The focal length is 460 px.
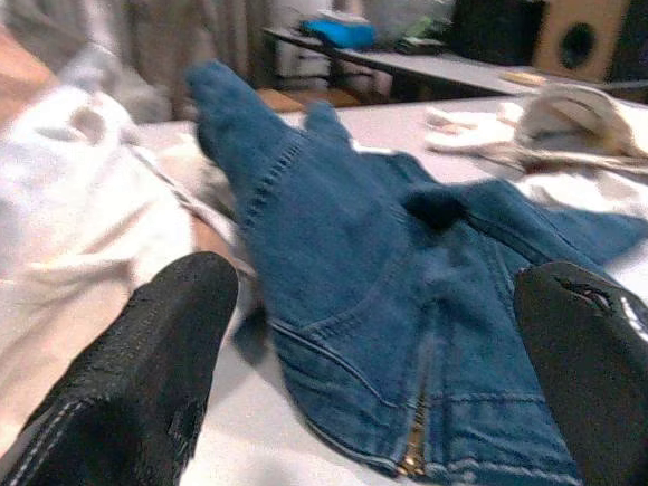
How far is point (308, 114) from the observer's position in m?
0.462

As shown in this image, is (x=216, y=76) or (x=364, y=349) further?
(x=216, y=76)

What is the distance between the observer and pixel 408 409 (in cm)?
22.0

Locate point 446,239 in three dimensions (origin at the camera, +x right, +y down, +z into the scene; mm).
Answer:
(89, -2, 330)

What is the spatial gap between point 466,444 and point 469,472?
0.036 ft

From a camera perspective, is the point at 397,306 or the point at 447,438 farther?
the point at 397,306

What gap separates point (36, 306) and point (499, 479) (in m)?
0.209

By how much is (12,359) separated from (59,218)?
0.062 m

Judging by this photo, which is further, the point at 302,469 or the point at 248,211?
the point at 248,211

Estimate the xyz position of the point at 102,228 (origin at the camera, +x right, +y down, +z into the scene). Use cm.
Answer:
(-10.6, -0.7, 22.2)

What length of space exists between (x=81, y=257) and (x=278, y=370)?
0.115 meters

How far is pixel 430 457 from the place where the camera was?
19.7cm

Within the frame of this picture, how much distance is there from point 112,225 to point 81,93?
2.92 inches

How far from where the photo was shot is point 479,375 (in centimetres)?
22.0

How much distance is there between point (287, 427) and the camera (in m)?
0.221

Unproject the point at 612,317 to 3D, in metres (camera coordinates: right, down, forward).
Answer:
(0.045, 0.012, 0.069)

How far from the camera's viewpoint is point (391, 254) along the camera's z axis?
33.0cm

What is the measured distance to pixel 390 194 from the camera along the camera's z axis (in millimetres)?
438

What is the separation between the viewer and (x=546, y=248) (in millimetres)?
264

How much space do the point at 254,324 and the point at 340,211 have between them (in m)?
0.090

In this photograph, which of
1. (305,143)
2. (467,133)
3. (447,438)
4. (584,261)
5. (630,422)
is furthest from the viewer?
(467,133)

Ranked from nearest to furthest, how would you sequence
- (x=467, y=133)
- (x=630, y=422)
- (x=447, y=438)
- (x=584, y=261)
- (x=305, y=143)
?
(x=630, y=422), (x=447, y=438), (x=584, y=261), (x=305, y=143), (x=467, y=133)

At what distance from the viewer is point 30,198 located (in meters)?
0.197
